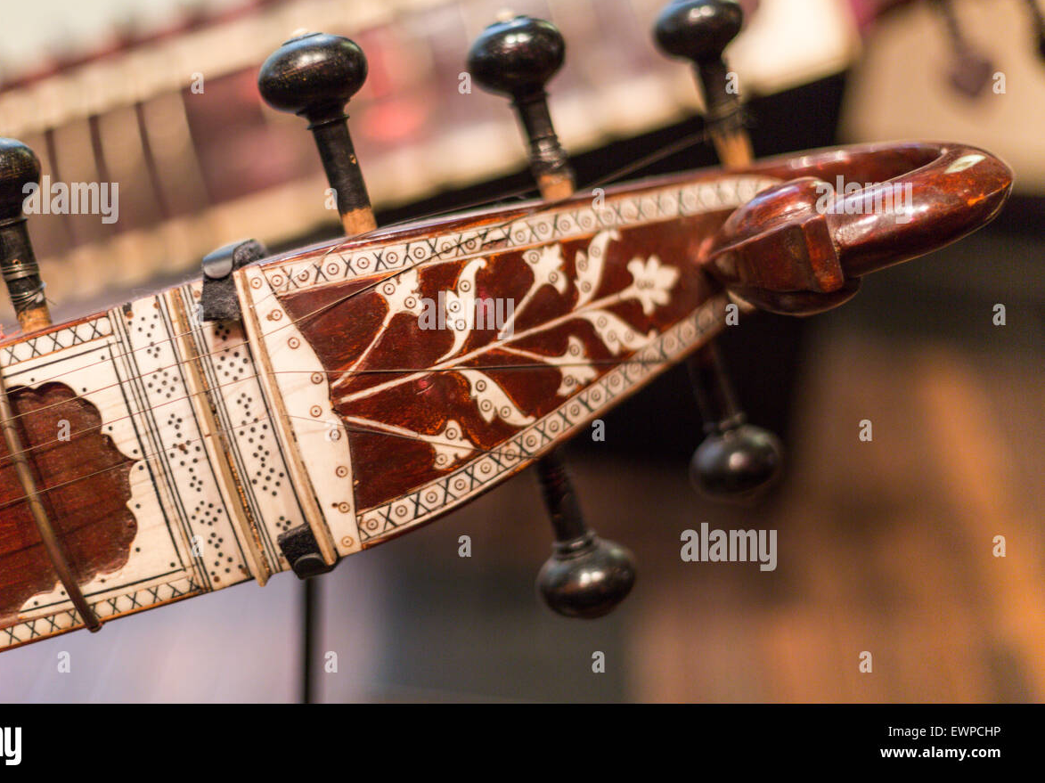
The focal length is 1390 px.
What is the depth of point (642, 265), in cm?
39.8
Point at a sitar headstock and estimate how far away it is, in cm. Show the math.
Pixel: (524, 300)
Edges: (29, 332), (994, 211)
Apparent span = sqrt((994 - 29)^2 + (332 - 211)^2) = 973 px
Actual span: about 26.0 cm
Depth = focal length * actual span / apparent span = 1390 * 26.0 / 973 = 37.1 cm
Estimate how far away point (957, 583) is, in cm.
55.8
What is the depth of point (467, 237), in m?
0.37
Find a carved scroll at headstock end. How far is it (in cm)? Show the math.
Pixel: (852, 221)
Edges: (710, 273), (1007, 166)
Apparent span = sqrt((1007 - 710)^2 + (273 - 166)^2) = 316 px
Actual span: about 8.2 cm
Depth = focal length * actual span / apparent span = 1390 * 8.2 / 316 = 36.1 cm
